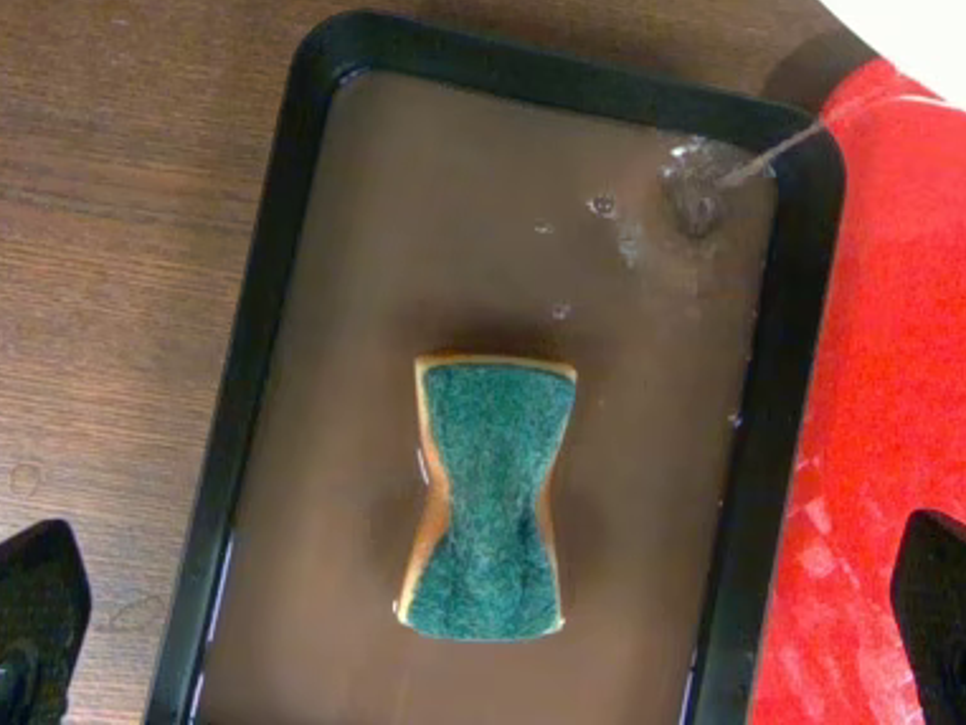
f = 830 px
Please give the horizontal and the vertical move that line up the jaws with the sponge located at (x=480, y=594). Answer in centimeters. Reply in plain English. Roughly 0.5 cm left and 13.9 cm down.
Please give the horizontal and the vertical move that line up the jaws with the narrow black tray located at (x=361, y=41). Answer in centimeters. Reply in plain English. Roughly 4.6 cm left and 1.8 cm up.
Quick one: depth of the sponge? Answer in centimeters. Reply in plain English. It's 26.6 cm away.
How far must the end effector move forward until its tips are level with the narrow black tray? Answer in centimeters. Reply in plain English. Approx. 21.9 cm.
